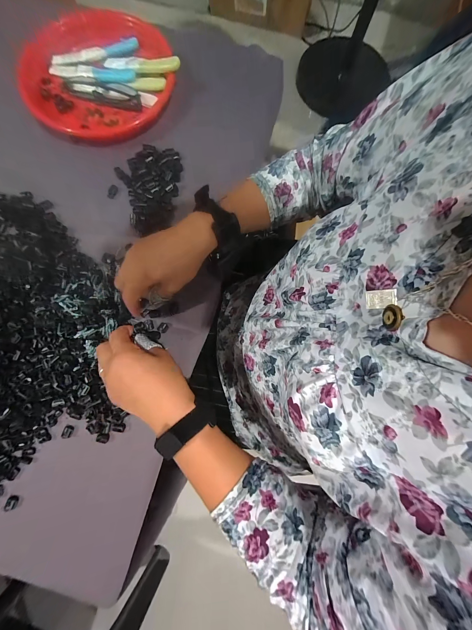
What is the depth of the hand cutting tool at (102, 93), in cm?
38.4
